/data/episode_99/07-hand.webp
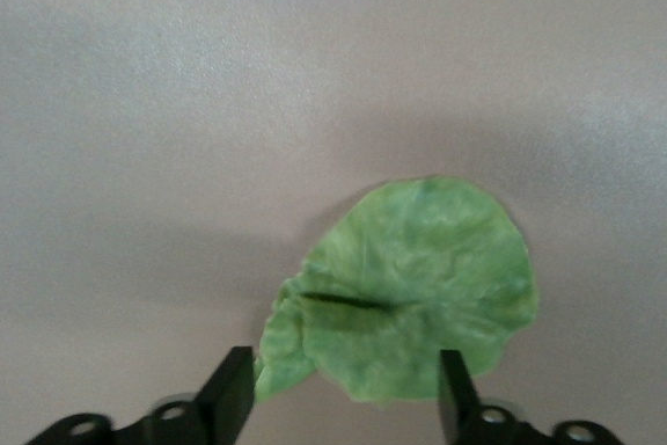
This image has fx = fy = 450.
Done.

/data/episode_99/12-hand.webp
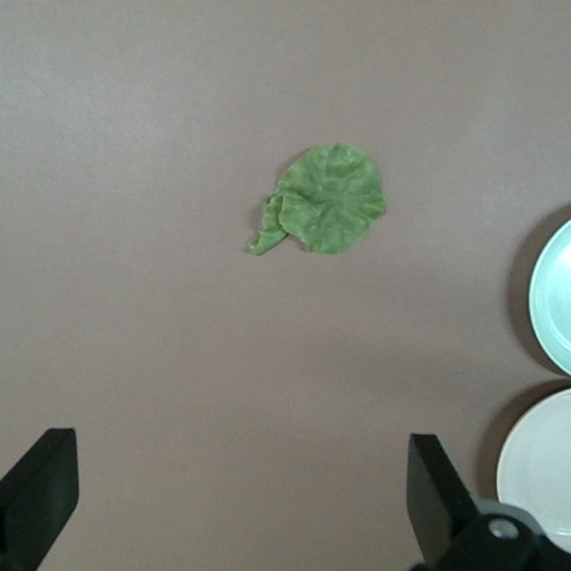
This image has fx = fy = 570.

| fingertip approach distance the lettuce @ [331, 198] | 42.5 cm |
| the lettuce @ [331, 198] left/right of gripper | right |
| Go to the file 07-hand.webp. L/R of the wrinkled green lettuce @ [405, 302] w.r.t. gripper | right |
